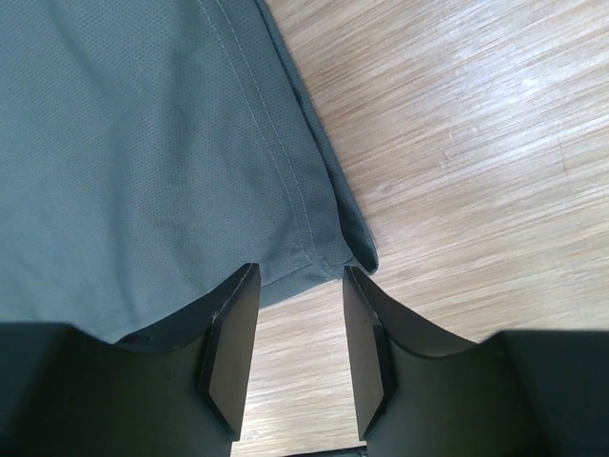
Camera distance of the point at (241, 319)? about 10.8 centimeters
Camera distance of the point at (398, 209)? about 16.6 centimeters
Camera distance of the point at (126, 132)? about 17.0 centimeters
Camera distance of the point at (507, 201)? about 15.6 centimeters
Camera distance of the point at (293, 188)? about 16.4 centimeters
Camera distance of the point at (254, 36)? about 13.9 centimeters
